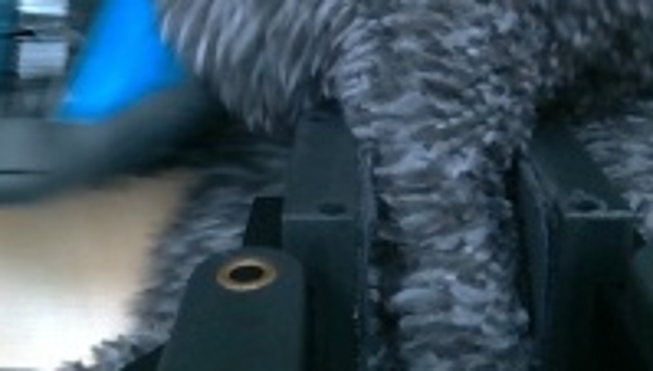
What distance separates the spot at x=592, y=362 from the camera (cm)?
Around 7.7cm.
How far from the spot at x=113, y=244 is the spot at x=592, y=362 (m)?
Around 0.083m.
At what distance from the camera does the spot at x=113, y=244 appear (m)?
Roughly 0.128m from the viewpoint.
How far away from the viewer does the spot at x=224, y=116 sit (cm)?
10.3cm or so.
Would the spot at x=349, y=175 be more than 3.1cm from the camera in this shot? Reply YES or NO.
YES
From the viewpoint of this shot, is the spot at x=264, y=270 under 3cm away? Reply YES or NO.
NO
